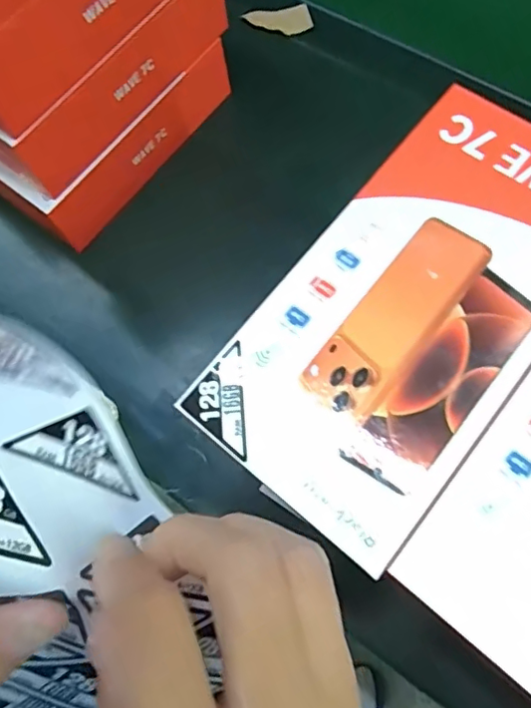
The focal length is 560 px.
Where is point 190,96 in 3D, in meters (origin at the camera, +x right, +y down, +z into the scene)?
(-0.056, -0.193, 0.412)

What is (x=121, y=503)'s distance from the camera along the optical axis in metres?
0.17

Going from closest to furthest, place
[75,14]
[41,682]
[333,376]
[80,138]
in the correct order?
[41,682], [333,376], [75,14], [80,138]

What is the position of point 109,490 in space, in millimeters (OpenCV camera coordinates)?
(-45, 39, 166)

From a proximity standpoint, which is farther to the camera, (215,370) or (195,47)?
(195,47)

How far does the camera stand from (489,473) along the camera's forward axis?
0.19 m

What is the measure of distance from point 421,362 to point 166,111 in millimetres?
297

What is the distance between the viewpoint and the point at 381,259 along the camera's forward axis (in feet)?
0.70

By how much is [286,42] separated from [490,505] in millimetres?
421

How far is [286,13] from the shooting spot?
473 millimetres

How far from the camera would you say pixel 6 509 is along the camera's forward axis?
138mm

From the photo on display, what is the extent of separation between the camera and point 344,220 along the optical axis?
219 mm

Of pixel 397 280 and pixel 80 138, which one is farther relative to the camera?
pixel 80 138

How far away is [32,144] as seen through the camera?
326 millimetres

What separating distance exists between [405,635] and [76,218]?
0.34 m

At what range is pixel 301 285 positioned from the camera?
21.2 centimetres

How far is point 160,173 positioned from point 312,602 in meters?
0.38

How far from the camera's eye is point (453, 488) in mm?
187

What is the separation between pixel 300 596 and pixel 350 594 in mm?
238

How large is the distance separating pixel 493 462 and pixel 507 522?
0.02 meters

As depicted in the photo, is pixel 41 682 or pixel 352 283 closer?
pixel 41 682

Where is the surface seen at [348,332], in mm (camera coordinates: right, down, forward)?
(31, -8, 206)

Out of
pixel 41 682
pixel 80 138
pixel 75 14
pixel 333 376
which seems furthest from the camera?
pixel 80 138
